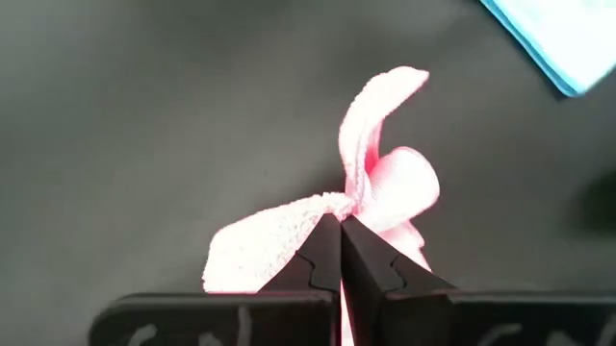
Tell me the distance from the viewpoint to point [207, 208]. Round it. Approx. 26 centimeters
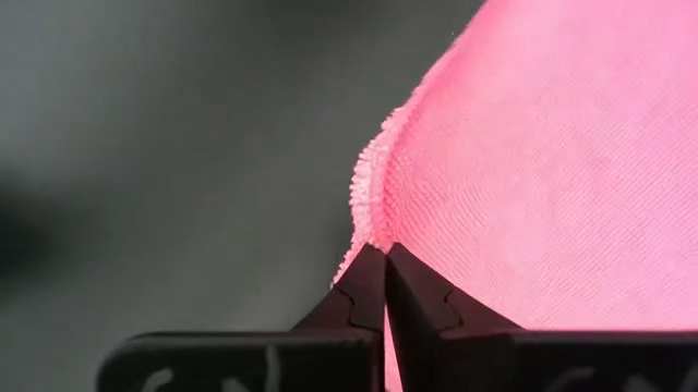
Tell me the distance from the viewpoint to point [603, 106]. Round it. Approx. 14 centimeters
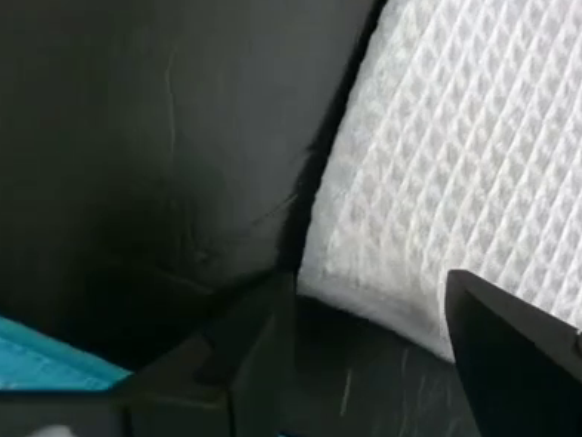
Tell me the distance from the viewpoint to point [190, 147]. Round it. Approx. 11 centimeters
